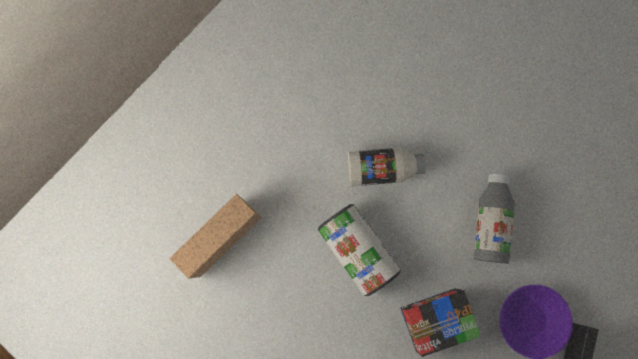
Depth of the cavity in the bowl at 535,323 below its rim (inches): 1.1
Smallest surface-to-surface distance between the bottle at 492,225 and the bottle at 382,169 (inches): 3.5
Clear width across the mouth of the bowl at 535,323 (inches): 3.9
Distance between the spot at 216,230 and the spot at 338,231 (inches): 6.6
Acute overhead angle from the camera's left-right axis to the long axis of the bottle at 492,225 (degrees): 82
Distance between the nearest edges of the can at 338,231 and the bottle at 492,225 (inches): 4.3
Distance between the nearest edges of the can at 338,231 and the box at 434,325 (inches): 1.7
